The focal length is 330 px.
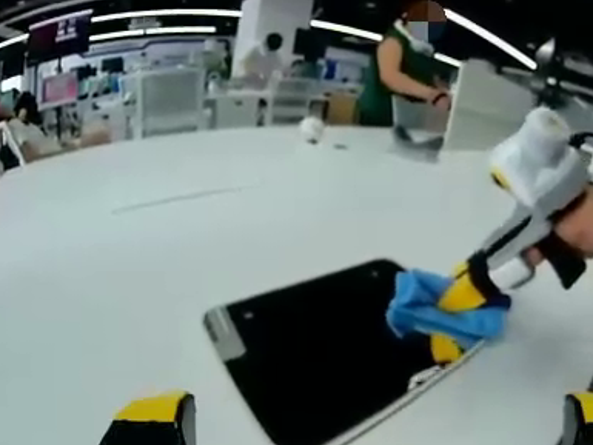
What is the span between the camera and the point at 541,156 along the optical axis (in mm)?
189

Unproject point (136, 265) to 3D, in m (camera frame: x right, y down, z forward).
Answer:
(-0.192, 0.045, 0.351)

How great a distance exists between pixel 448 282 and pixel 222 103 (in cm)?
291.2

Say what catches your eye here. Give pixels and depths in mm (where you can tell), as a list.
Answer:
- blue cloth (433,313): 275 mm
- dark rectangular mirror (322,358)
- white table (91,277): 324 mm

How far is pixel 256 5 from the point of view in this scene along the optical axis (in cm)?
494.0

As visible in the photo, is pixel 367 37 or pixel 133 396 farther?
pixel 367 37

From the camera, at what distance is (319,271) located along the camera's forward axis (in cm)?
35.7

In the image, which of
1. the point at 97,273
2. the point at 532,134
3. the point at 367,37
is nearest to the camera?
the point at 532,134

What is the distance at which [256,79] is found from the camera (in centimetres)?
369.9

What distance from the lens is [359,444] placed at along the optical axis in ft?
0.57

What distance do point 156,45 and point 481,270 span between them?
6.90 m

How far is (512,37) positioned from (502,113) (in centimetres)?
457.6

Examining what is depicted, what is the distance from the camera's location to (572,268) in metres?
0.18

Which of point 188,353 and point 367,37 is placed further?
point 367,37

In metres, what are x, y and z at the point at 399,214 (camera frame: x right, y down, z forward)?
(0.170, -0.014, 0.522)

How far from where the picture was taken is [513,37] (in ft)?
12.96

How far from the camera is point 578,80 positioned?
3.67m

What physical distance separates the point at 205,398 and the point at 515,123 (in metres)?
1.76
